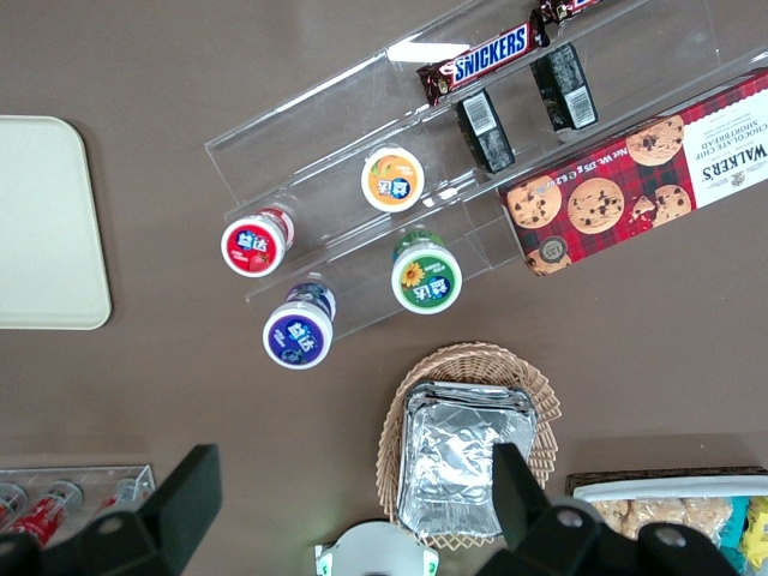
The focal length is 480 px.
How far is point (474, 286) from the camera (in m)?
0.592
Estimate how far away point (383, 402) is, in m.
0.638
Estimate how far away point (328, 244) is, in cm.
56.8
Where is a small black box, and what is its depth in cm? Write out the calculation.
Pixel: (484, 135)
Edges: (468, 98), (500, 170)
Span in pixels = √((500 − 468)² + (170 − 98)²) = 79 px
True span ≈ 6.6 cm
Distance from the camera = focal length × true span ÷ span in pixels = 480 × 6.6 ÷ 79 = 40.1 cm
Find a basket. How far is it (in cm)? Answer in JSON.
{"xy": [478, 363], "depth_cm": 61.3}
